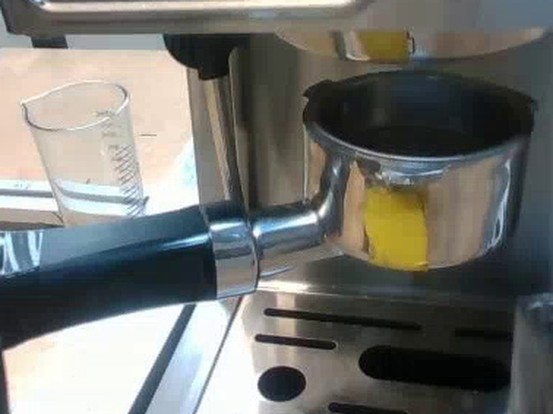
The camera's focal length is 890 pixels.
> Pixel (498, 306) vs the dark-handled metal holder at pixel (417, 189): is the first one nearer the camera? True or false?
false
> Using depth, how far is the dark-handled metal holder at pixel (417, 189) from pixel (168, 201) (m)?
0.274 m
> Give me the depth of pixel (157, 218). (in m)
0.237 m
